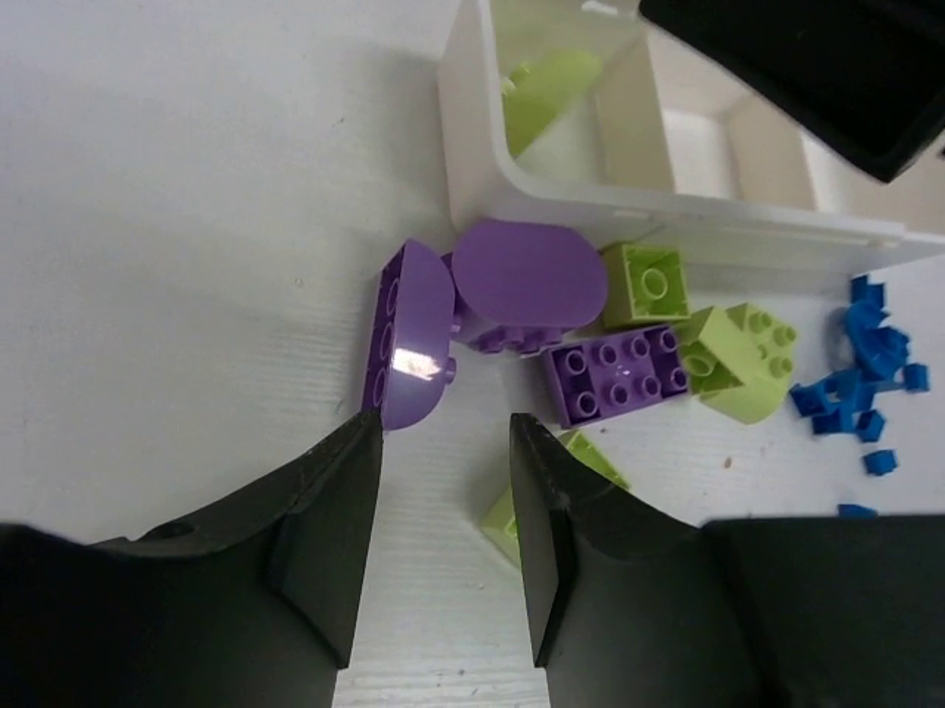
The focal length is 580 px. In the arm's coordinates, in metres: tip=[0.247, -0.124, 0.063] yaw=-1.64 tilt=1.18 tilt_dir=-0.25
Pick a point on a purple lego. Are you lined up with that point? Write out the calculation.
Purple lego: pixel (411, 368)
Going straight down, the gripper lands at: (389, 450)
Error right in the picture ≈ -0.003 m
Error up in the picture ≈ 0.022 m
Picture right, in the arm's axes = (cos(yaw), sin(yaw)) = (cos(-1.64), sin(-1.64)) = (-0.069, -0.998)
Picture up, in the arm's axes = (-sin(yaw), cos(yaw)) = (0.998, -0.069)
Move = error right * picture right + error up * picture up = -0.003 * (-0.069, -0.998) + 0.022 * (0.998, -0.069) = (0.022, 0.001) m
Target = tip + move = (0.247, -0.124) + (0.022, 0.001) = (0.269, -0.123) m
Length of the move = sqrt(0.022^2 + 0.001^2) = 0.022 m
Lined up (within 0.02 m)? 0.022 >= 0.02, so no
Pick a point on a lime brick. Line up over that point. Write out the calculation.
Lime brick: pixel (644, 273)
Going straight down, the gripper lands at: (389, 450)
Error right in the picture ≈ 0.100 m
Error up in the picture ≈ 0.075 m
Picture right, in the arm's axes = (cos(yaw), sin(yaw)) = (cos(-1.64), sin(-1.64)) = (-0.069, -0.998)
Picture up, in the arm's axes = (-sin(yaw), cos(yaw)) = (0.998, -0.069)
Move = error right * picture right + error up * picture up = 0.100 * (-0.069, -0.998) + 0.075 * (0.998, -0.069) = (0.068, -0.105) m
Target = tip + move = (0.247, -0.124) + (0.068, -0.105) = (0.315, -0.229) m
Length of the move = sqrt(0.068^2 + (-0.105)^2) = 0.125 m
Lined up before moving (within 0.02 m)? 0.125 >= 0.02, so no
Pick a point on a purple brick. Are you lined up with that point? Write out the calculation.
Purple brick: pixel (529, 280)
Going straight down, the gripper lands at: (389, 450)
Error right in the picture ≈ 0.040 m
Error up in the picture ≈ 0.058 m
Picture right, in the arm's axes = (cos(yaw), sin(yaw)) = (cos(-1.64), sin(-1.64)) = (-0.069, -0.998)
Picture up, in the arm's axes = (-sin(yaw), cos(yaw)) = (0.998, -0.069)
Move = error right * picture right + error up * picture up = 0.040 * (-0.069, -0.998) + 0.058 * (0.998, -0.069) = (0.055, -0.044) m
Target = tip + move = (0.247, -0.124) + (0.055, -0.044) = (0.302, -0.168) m
Length of the move = sqrt(0.055^2 + (-0.044)^2) = 0.070 m
Lined up (within 0.02 m)? 0.070 >= 0.02, so no
